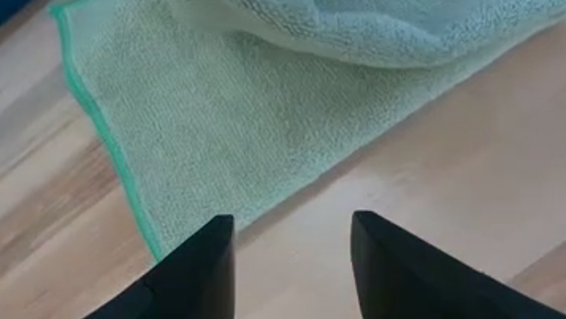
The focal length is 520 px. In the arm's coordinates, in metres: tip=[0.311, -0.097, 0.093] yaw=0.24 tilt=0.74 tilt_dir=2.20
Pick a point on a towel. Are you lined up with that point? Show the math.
Towel: at (254, 94)
Where the gripper would land, going straight down: (353, 274)
Gap right in the picture ≈ -0.041 m
Gap up in the picture ≈ 0.082 m
Picture right, in the arm's axes = (cos(yaw), sin(yaw)) = (cos(0.24), sin(0.24)) = (0.971, 0.238)
Picture up, in the arm's axes = (-sin(yaw), cos(yaw)) = (-0.238, 0.971)
Move = gap right × picture right + gap up × picture up = -0.041 × (0.971, 0.238) + 0.082 × (-0.238, 0.971) = (-0.059, 0.070) m
Target = tip + move = (0.311, -0.097) + (-0.059, 0.070) = (0.252, -0.027) m
Distance to move = √((-0.059)² + 0.070²) = 0.092 m
Lined up (within 0.02 m)? 0.092 ≥ 0.02, so no
